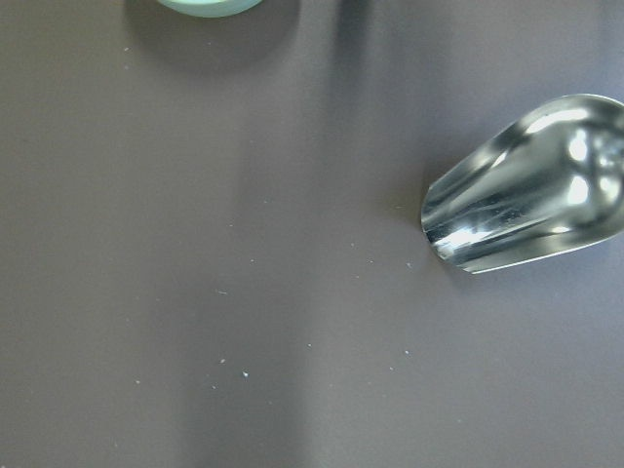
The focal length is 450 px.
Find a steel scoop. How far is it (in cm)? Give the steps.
Position in the image: (538, 194)
Edge pixels: (512, 124), (545, 256)
Size in pixels = √((545 - 512)² + (256 - 124)²) = 136 px
Physical size ≈ 9.2 cm
Distance from the camera = focal length · physical size / size in pixels = 450 · 9.2 / 136 = 30.4 cm
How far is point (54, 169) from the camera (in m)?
0.342
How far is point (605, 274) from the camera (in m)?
0.324
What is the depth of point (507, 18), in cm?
33.6
